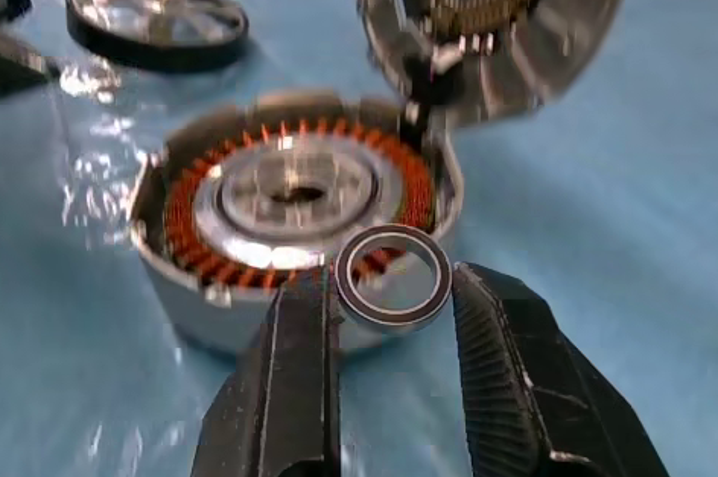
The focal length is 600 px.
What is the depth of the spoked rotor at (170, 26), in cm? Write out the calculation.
Actual size ≈ 8.2 cm
Edge pixels: (65, 11), (247, 37)
Apparent size = √((247 - 65)² + (37 - 11)²) = 184 px
Depth = focal length × actual size / apparent size = 600 × 8.2 / 184 = 26.7 cm
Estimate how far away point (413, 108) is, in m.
0.182
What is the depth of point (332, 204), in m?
0.171
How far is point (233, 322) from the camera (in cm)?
15.0
